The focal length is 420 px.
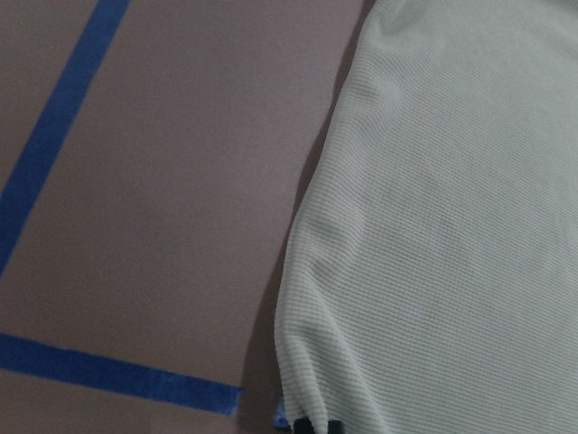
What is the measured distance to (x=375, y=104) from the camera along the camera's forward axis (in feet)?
0.666

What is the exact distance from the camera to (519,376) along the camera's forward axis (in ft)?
0.697

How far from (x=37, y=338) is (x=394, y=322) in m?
0.138

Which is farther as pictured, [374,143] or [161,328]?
[374,143]

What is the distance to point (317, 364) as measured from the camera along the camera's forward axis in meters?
0.167

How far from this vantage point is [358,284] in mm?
183

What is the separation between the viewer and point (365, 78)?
0.204 meters

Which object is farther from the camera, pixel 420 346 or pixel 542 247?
pixel 542 247

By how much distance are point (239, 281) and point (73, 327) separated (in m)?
0.059

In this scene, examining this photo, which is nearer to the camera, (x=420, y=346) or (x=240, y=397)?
(x=240, y=397)

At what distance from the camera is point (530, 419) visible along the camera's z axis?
211 millimetres

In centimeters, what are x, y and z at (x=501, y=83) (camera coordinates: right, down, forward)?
(12.5, -8.0, 24.7)

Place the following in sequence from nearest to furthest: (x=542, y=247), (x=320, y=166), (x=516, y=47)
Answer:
(x=320, y=166)
(x=542, y=247)
(x=516, y=47)

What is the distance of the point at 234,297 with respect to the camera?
16.2 centimetres

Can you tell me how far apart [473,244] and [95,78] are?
0.188 m

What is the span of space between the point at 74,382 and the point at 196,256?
0.186 feet

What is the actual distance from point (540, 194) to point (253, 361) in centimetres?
19.2

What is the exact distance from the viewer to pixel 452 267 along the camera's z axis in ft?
0.676

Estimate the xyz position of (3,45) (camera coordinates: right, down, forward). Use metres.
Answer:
(-0.099, -0.060, 0.144)

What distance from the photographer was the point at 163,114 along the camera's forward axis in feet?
0.533

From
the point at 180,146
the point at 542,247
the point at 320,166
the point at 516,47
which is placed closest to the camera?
the point at 180,146

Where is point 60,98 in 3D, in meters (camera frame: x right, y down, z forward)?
(-0.081, -0.043, 0.148)

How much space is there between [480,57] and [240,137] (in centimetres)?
15.9
